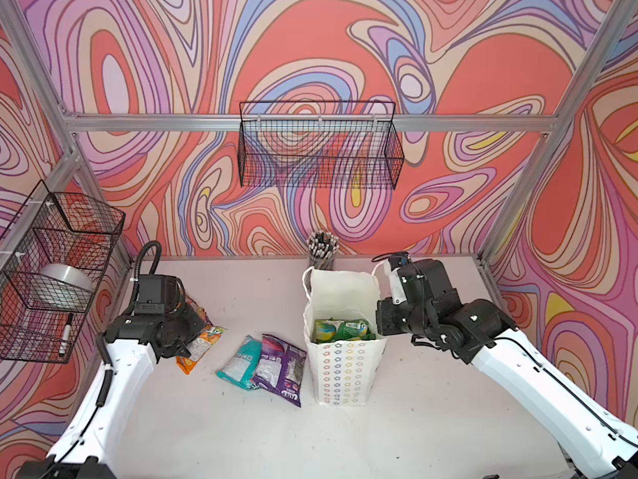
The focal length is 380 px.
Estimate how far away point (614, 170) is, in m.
0.78
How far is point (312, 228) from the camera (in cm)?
121.0
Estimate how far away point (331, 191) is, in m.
1.11
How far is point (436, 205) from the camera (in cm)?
114.6
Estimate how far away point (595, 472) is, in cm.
41.9
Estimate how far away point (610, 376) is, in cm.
78.8
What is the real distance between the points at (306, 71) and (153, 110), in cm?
38.2
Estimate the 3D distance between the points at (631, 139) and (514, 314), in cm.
53.6
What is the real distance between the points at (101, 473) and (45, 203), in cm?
65.4
